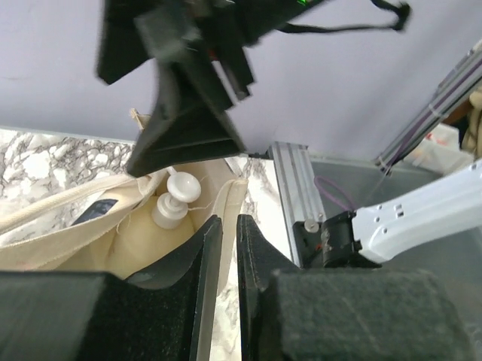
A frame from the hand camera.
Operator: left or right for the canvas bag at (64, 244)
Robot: Left.
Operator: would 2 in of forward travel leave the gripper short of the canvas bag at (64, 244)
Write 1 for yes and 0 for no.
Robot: 0
